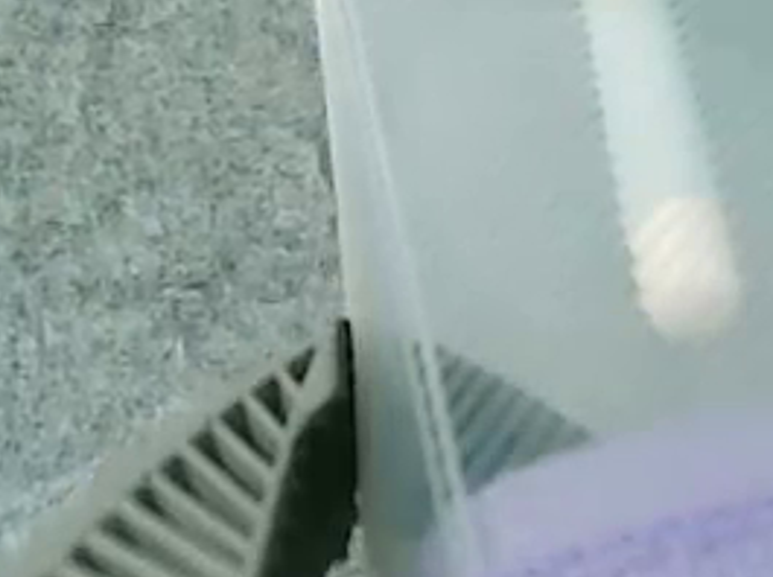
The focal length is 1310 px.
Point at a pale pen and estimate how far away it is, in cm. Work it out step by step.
Location: (640, 68)
Opposite edges: (592, 64), (677, 42)
Apparent span = √((677 − 592)² + (64 − 42)²) = 88 px
Physical span ≈ 1.6 cm
Depth = focal length × physical span ÷ apparent span = 1310 × 1.6 ÷ 88 = 23.8 cm
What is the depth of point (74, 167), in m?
0.256
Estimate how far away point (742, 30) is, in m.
0.239
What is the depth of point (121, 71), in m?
0.257
